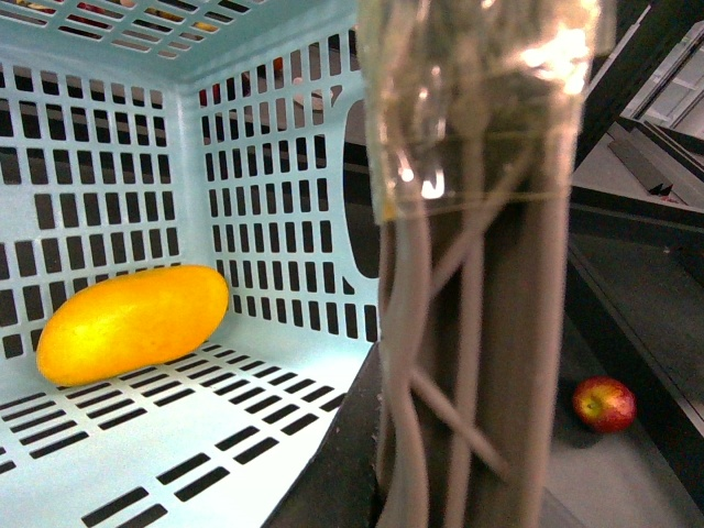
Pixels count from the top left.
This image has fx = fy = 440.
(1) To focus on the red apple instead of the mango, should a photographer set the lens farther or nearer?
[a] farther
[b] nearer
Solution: a
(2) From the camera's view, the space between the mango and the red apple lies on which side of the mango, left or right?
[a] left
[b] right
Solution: b
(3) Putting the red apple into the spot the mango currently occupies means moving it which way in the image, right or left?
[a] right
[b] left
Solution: b
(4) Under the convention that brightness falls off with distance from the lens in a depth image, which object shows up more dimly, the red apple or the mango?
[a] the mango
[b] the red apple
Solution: b
